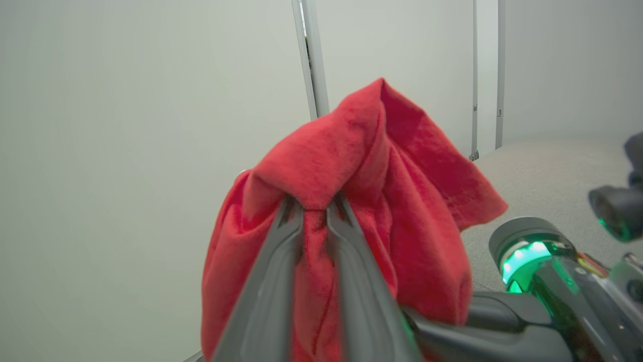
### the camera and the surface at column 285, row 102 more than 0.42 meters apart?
Yes

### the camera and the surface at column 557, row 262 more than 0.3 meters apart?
No

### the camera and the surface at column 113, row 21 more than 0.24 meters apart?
Yes

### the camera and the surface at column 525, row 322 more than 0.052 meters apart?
Yes

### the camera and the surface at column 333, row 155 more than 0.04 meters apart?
Yes

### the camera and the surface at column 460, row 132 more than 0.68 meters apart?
Yes

